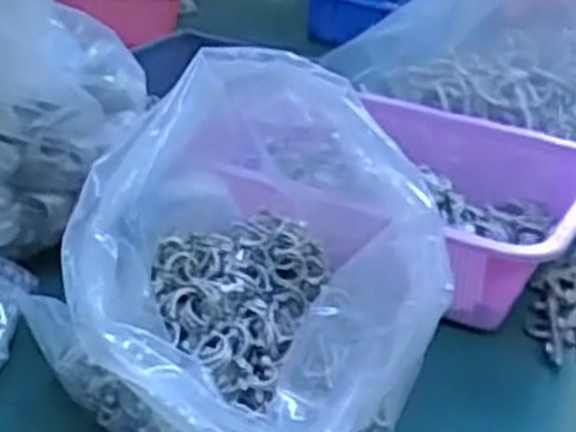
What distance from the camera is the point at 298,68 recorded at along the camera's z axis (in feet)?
1.594

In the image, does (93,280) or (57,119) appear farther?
(57,119)

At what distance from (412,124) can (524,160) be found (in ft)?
0.302

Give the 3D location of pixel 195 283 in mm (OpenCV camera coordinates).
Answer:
(-52, 38, 515)

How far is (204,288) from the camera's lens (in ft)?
1.667

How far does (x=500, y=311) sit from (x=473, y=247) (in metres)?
0.061

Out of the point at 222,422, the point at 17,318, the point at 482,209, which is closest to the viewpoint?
the point at 222,422

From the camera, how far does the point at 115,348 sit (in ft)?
1.357

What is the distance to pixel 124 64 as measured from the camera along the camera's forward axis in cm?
61.5

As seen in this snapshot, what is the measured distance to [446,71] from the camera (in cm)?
83.6

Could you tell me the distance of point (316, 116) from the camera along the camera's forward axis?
0.501 meters

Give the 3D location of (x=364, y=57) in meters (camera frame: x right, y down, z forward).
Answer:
(0.076, -0.156, 0.892)

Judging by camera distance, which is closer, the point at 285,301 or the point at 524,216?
the point at 285,301

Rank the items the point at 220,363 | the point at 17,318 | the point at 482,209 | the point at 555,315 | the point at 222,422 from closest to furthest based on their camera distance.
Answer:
the point at 222,422, the point at 220,363, the point at 17,318, the point at 555,315, the point at 482,209

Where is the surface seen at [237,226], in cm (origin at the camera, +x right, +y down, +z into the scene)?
(-3.0, 0.6, 54.5)

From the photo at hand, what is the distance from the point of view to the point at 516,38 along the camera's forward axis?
108.8cm

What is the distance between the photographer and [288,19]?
1.232 metres

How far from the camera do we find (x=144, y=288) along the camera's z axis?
0.432 meters

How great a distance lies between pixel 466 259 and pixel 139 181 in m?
0.223

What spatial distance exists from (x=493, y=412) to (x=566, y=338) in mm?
106

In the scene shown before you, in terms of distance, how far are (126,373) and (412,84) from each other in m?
0.516

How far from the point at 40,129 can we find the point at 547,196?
392 millimetres

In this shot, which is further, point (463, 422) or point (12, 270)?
point (12, 270)
